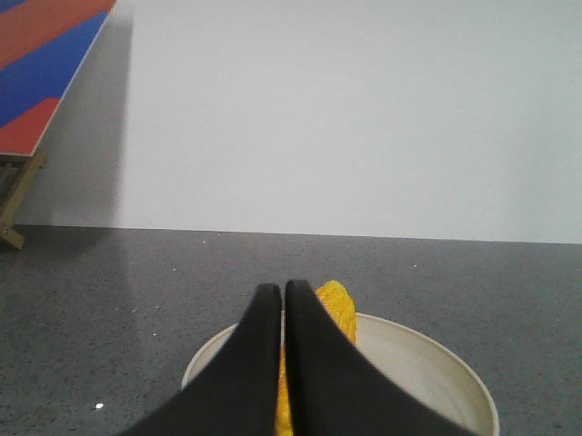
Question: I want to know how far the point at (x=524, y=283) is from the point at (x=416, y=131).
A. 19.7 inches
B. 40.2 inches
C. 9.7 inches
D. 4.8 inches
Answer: C. 9.7 inches

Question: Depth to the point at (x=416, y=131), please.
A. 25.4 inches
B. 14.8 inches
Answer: A. 25.4 inches

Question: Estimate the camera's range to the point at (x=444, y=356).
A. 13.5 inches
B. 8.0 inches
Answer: A. 13.5 inches

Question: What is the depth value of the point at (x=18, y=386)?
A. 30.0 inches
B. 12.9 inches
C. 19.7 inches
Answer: B. 12.9 inches

